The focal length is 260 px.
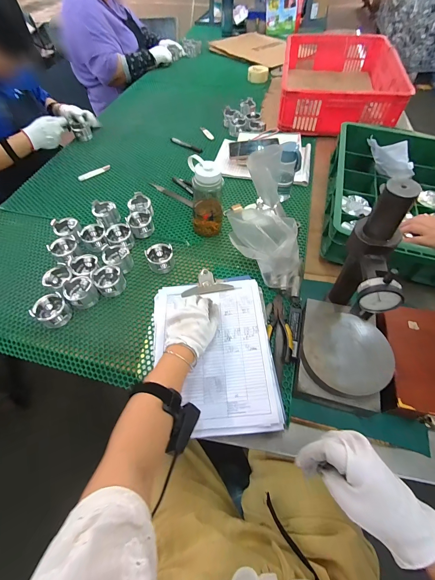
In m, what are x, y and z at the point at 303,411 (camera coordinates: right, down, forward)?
(0.162, 0.229, 0.496)

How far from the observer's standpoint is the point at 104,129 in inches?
42.66

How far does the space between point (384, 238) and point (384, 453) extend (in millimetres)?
351

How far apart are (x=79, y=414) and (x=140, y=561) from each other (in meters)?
1.832

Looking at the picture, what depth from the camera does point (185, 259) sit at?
681 millimetres

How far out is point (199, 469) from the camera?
56.6cm

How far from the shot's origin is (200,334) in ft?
1.596

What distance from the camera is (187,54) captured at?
60.22 inches

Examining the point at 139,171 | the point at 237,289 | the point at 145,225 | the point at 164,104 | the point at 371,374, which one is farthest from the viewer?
the point at 164,104

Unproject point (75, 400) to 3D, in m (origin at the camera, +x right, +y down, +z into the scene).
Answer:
(-0.910, 0.705, 1.688)

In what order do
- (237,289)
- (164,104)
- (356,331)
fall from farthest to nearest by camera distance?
(164,104)
(237,289)
(356,331)

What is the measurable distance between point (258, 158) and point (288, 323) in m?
0.391

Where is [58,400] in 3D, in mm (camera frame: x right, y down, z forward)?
(-961, 670, 1593)

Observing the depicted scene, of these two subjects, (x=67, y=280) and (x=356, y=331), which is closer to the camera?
(x=356, y=331)

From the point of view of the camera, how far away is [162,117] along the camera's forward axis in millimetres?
1099

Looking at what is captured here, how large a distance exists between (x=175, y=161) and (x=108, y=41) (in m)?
1.022

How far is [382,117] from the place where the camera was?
0.908 m

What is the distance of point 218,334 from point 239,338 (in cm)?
4.3

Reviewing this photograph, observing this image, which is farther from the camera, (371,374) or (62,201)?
(62,201)

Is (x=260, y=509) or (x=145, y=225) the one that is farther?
(x=145, y=225)

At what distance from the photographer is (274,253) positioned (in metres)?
0.507

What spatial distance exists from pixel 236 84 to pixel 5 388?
165.6 centimetres

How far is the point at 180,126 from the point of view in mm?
1055
